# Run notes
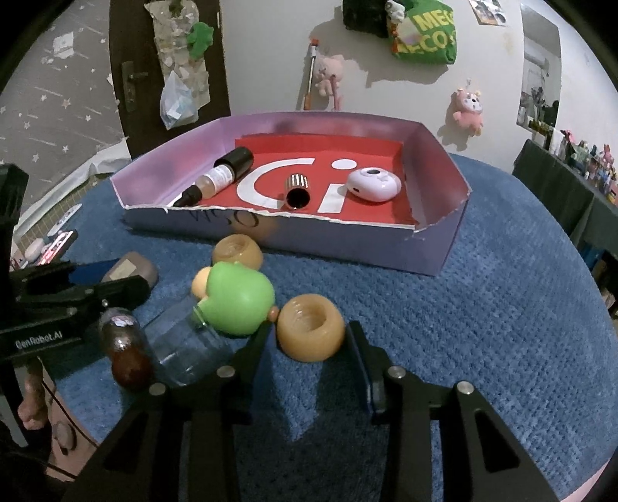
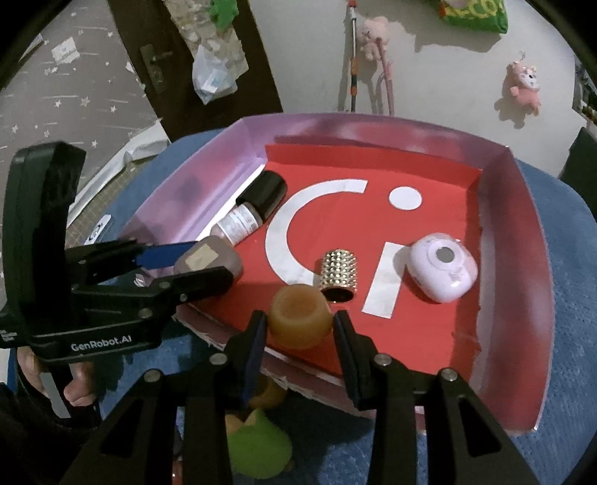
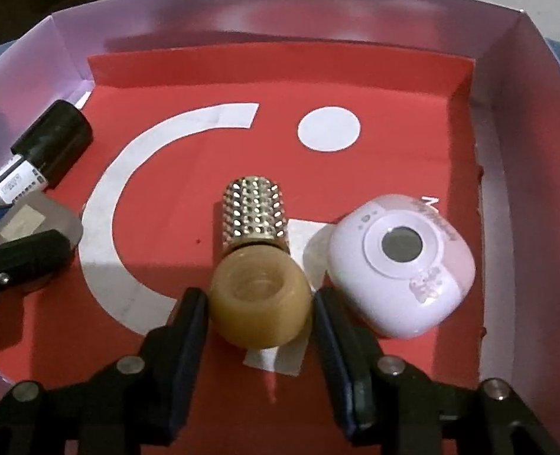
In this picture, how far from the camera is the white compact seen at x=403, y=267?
109 millimeters
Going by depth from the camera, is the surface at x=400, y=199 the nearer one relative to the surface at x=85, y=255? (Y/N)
Y
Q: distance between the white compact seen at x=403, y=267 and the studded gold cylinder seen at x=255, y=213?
56 millimeters
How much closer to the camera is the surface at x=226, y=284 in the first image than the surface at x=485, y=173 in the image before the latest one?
43 millimeters
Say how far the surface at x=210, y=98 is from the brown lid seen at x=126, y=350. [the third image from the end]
1506 millimeters
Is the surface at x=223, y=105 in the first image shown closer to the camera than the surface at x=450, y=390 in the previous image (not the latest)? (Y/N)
N
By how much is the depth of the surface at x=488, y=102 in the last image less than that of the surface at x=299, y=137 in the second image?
79 millimeters
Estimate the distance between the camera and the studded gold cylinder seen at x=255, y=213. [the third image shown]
132 millimeters
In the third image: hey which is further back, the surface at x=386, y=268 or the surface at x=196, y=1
the surface at x=196, y=1
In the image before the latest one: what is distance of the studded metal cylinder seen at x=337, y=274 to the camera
145 millimeters
